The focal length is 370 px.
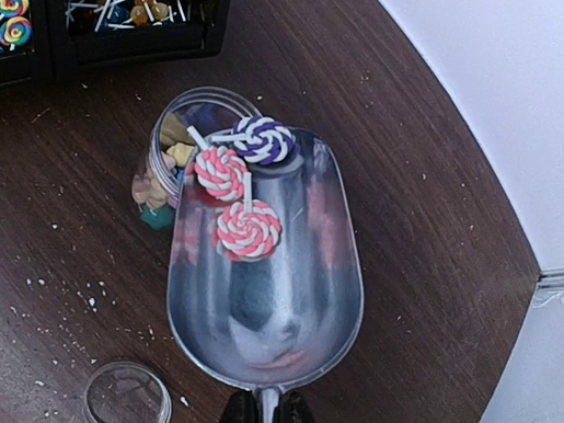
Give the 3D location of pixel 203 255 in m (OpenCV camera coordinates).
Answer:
(-0.025, 0.014, 0.114)

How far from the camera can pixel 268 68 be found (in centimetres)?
35.1

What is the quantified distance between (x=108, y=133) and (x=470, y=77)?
1.604 feet

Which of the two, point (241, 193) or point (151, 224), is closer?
point (241, 193)

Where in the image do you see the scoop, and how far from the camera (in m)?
(273, 298), 0.113 m

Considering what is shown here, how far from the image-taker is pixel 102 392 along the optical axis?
0.751 feet

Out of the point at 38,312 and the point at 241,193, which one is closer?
the point at 241,193

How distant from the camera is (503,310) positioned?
1.578ft

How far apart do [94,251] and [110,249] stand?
0.039ft

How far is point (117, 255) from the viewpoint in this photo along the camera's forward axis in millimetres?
255

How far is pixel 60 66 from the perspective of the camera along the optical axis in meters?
0.193

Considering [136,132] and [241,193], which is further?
[136,132]

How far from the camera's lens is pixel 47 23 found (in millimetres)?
169

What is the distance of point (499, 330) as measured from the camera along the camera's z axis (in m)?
0.470

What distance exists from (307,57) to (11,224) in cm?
32.6

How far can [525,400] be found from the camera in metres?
0.438

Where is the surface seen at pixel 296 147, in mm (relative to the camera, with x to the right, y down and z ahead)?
(6, -25, 146)

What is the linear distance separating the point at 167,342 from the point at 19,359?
0.378ft
